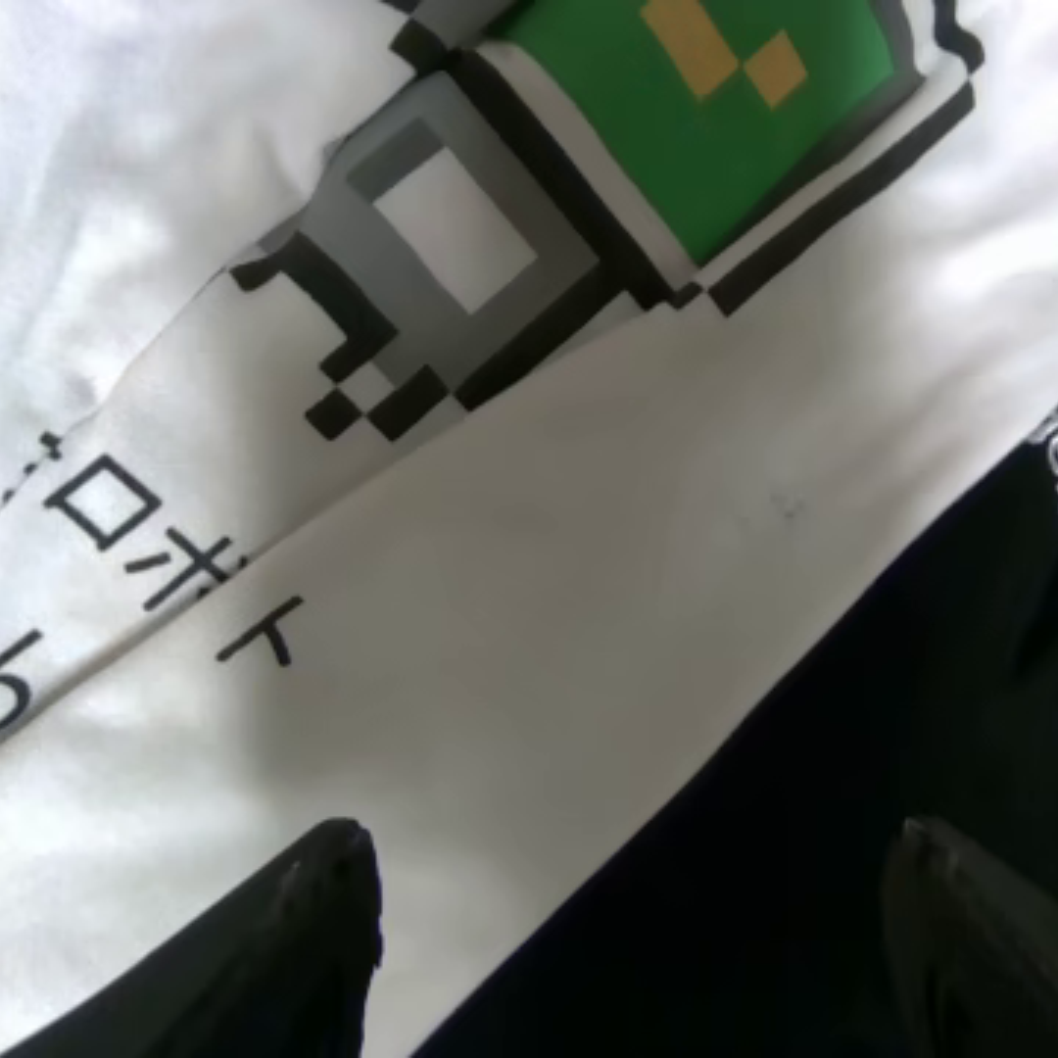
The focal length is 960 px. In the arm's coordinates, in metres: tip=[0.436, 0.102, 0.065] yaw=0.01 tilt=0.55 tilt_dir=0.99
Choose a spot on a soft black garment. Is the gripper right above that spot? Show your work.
Soft black garment: pixel (1035, 695)
Going straight down, the gripper lands at: (514, 743)
Gap right in the picture ≈ 0.099 m
Gap up in the picture ≈ 0.003 m
Picture right, in the arm's axes = (cos(yaw), sin(yaw)) = (cos(0.01), sin(0.01)) = (1.000, 0.010)
Picture up, in the arm's axes = (-sin(yaw), cos(yaw)) = (-0.010, 1.000)
Move = gap right × picture right + gap up × picture up = 0.099 × (1.000, 0.010) + 0.003 × (-0.010, 1.000) = (0.099, 0.004) m
Target = tip + move = (0.436, 0.102) + (0.099, 0.004) = (0.535, 0.106) m
Length of the move = √(0.099² + 0.004²) = 0.099 m
Lined up (within 0.02 m)? 0.099 ≥ 0.02, so no
